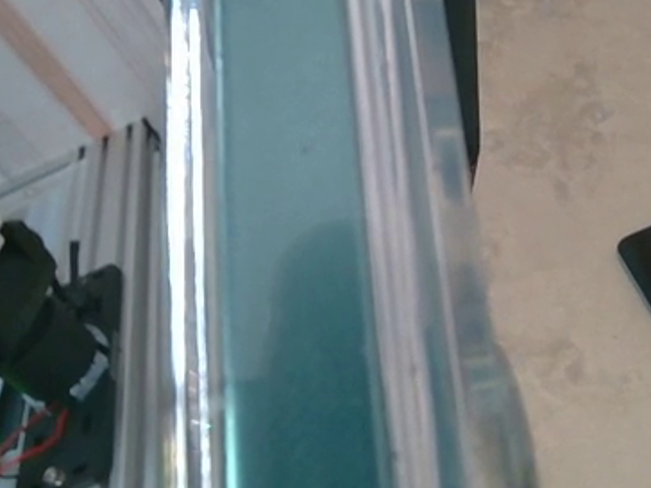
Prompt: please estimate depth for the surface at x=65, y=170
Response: 78.0cm.

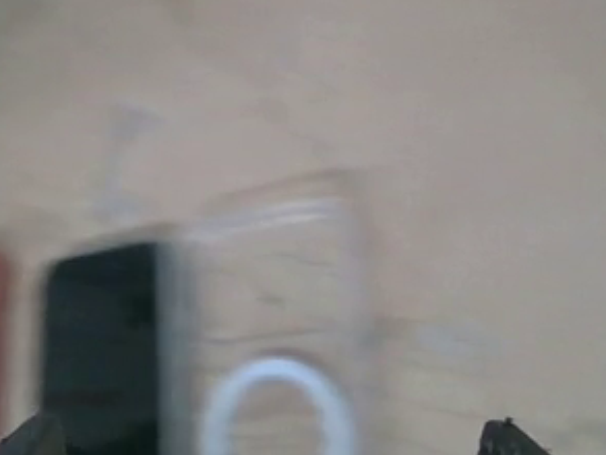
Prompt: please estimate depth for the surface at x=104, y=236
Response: 34.5cm.

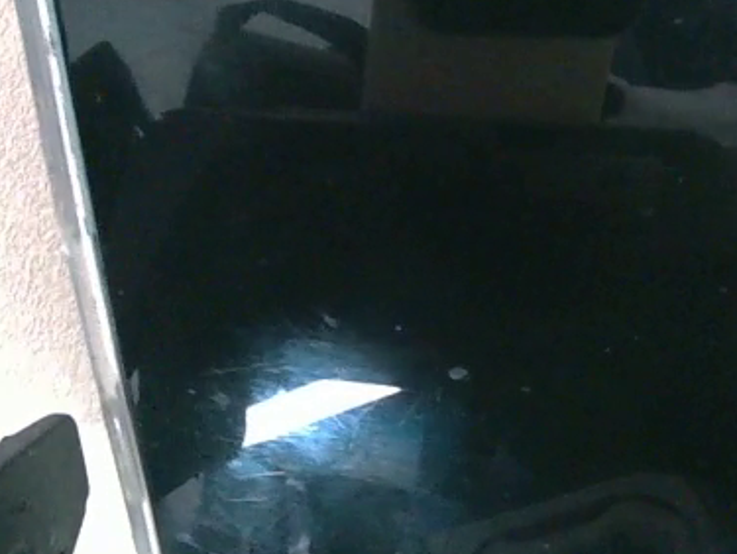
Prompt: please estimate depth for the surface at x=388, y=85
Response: 6.9cm.

